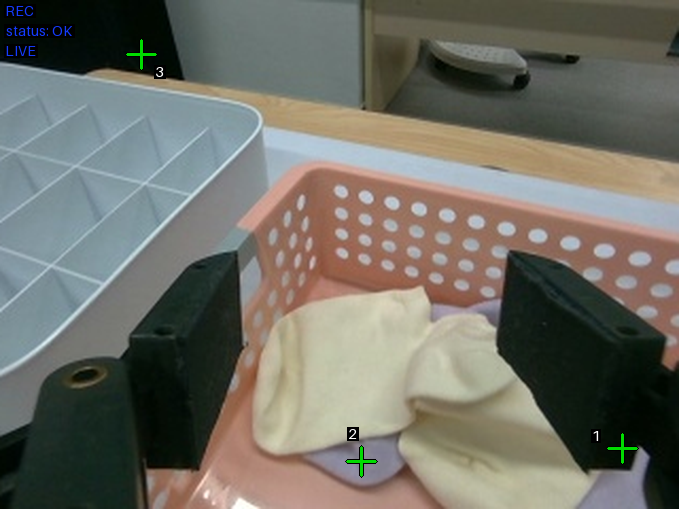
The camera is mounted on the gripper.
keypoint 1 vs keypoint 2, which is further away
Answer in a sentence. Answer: When keypoint 1 and keypoint 2 are compared by camera distance, the farther is keypoint 2.
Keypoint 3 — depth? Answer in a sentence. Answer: From the lens, keypoint 3 is about 1.46 meters away.
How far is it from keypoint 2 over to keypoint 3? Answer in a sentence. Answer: Measured in 3D, the distance from keypoint 2 to keypoint 3 is 1.59 meters.
